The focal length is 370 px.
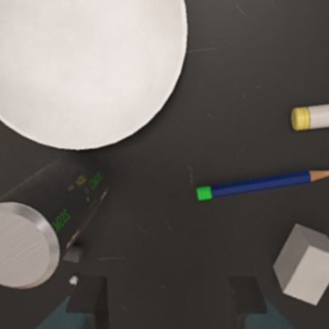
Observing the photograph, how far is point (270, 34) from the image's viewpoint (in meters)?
0.288

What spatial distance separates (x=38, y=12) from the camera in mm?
294

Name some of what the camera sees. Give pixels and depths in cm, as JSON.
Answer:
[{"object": "can", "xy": [38, 220], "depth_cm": 19.9}, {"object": "bowl", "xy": [71, 64], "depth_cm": 30.3}, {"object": "block", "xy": [306, 264], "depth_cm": 29.0}, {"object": "pencil", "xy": [261, 184], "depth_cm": 31.0}]

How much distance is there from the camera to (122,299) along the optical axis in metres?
0.362

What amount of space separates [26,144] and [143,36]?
0.138 meters

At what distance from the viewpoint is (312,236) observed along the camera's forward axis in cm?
31.0

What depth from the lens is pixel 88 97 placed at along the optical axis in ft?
1.009

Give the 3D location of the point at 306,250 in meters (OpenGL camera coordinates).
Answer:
(0.111, -0.067, -0.288)

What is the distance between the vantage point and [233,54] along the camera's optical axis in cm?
29.4

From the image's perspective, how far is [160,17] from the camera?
0.906 feet

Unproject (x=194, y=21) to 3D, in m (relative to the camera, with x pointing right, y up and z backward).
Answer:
(0.023, 0.112, -0.290)

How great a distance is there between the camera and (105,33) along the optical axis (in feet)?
0.965
